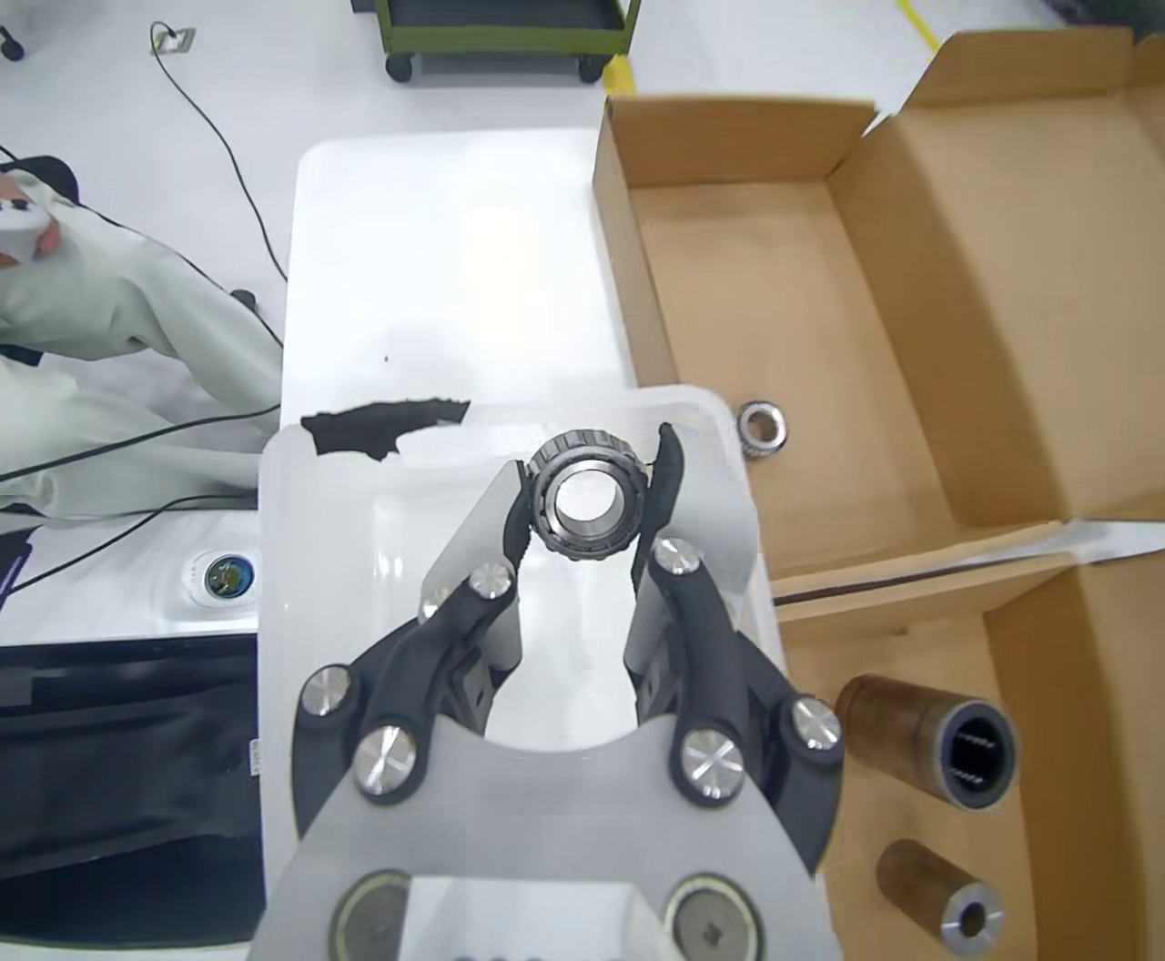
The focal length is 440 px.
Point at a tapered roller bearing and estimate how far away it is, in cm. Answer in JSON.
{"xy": [589, 545], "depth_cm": 12.6}
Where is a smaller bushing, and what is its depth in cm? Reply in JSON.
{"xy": [926, 886], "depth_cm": 19.1}
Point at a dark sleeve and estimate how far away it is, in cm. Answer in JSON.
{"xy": [921, 737], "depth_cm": 18.5}
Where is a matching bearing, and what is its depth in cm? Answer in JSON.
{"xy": [763, 425], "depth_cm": 27.7}
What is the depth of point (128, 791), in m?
0.429
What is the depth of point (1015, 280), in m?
0.248
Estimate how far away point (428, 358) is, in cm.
28.9
